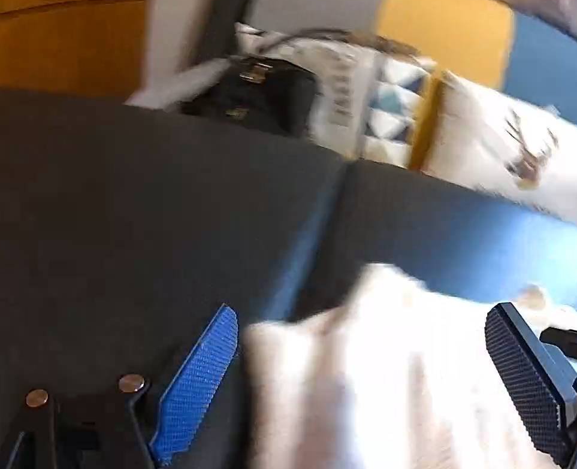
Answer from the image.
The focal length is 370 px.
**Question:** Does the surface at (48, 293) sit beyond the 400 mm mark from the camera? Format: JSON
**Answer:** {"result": false}

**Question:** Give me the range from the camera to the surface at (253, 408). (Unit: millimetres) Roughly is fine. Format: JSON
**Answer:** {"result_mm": 207}

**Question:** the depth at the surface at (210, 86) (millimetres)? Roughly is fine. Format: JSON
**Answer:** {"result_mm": 872}

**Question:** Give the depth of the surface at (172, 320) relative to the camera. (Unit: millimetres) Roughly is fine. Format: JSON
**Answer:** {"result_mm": 256}

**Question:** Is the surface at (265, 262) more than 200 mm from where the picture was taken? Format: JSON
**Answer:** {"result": true}

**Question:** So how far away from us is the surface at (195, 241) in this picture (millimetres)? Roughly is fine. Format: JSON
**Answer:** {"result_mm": 330}

